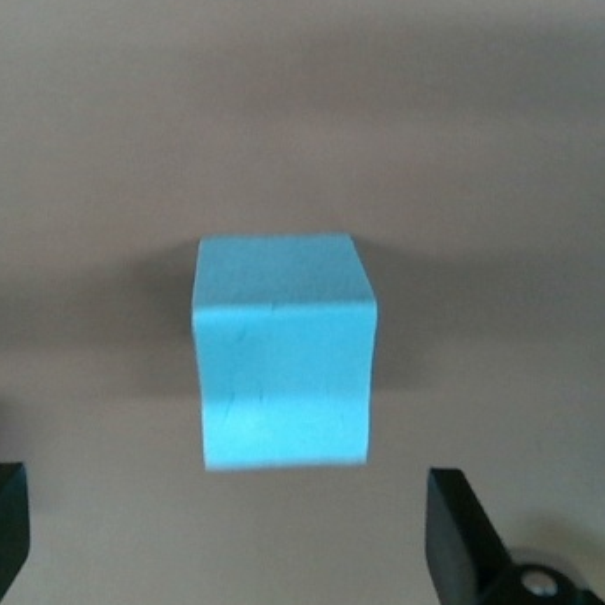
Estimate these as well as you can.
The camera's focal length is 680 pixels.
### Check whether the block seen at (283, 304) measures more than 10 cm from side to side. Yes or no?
No.

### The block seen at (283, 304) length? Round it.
3 in.

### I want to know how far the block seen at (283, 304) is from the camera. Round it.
9 in.

